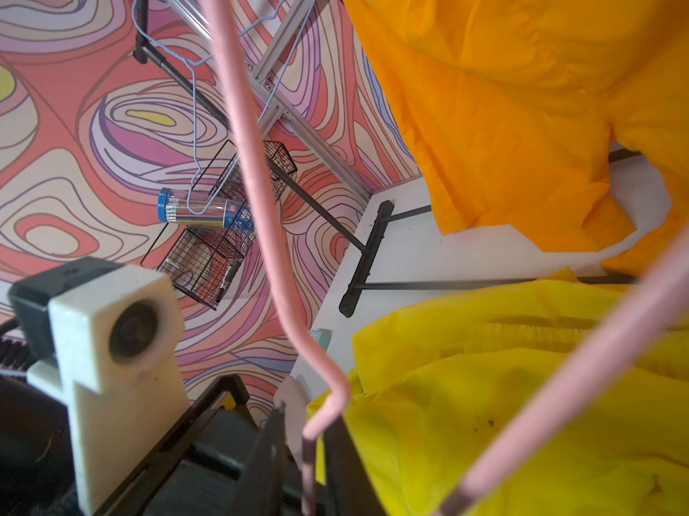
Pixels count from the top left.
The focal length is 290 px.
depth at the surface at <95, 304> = 7.9 centimeters
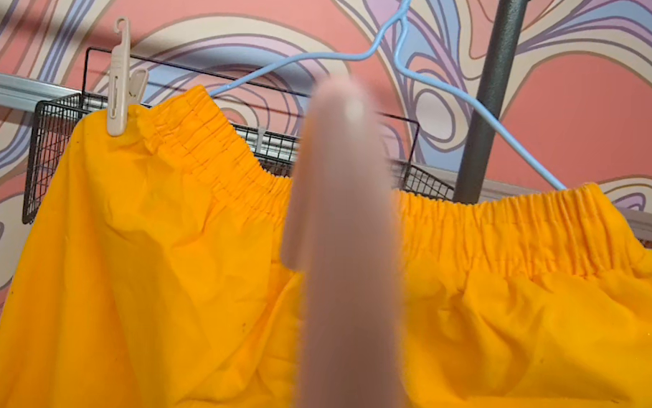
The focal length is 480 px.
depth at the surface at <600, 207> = 26.4 centimeters
